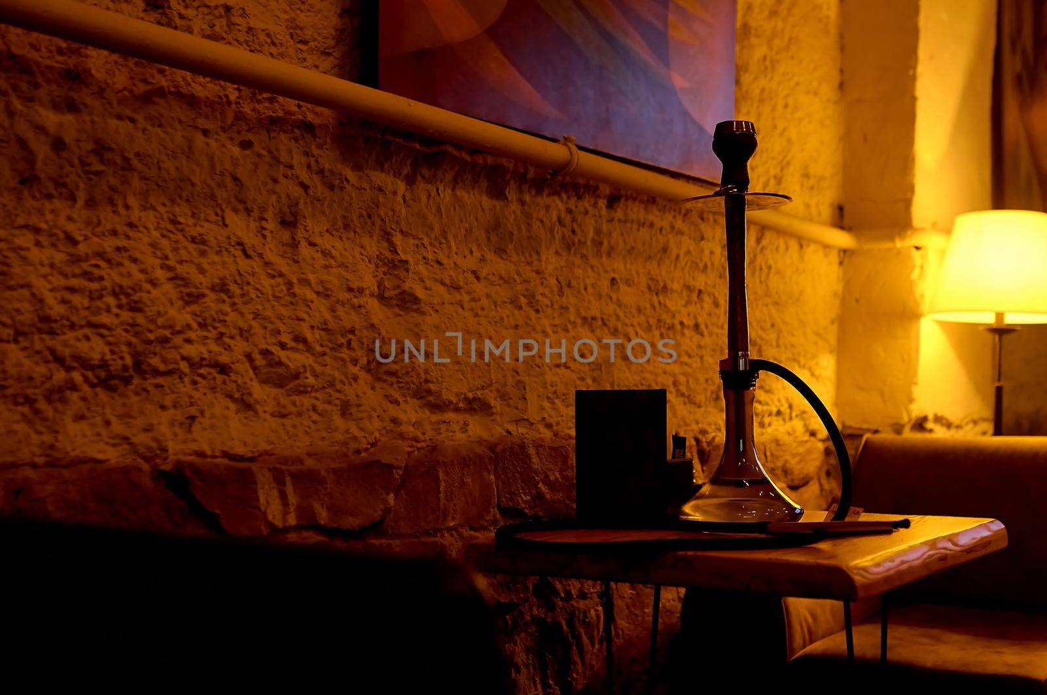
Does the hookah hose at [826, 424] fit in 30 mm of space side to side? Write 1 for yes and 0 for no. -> 1
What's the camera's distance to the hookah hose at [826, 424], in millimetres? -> 2109
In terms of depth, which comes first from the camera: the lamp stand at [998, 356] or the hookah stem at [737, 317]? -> hookah stem
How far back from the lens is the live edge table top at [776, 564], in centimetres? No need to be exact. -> 186
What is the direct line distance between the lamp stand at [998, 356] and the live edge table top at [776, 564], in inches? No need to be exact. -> 75
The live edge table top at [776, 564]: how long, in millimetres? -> 716
